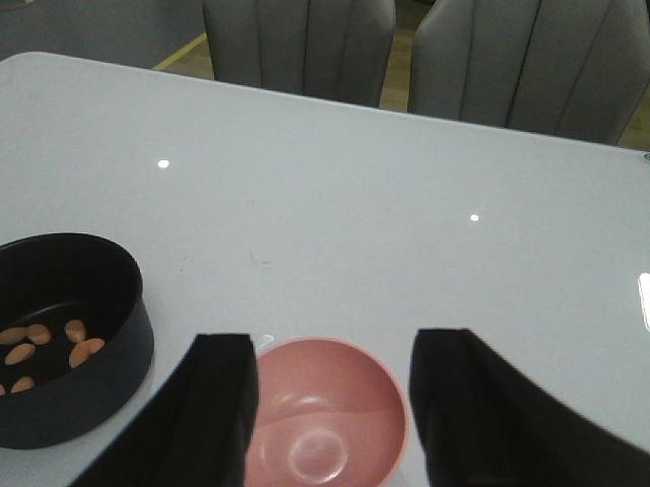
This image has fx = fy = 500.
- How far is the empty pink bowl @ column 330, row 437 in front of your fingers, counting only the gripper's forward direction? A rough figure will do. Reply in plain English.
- 21 centimeters in the pointing direction.
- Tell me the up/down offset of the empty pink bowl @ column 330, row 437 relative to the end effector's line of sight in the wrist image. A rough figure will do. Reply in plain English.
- Roughly 22 centimeters down.
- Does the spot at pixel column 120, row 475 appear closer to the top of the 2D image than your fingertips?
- No.
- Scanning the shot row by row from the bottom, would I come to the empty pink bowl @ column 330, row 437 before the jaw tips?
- Yes.
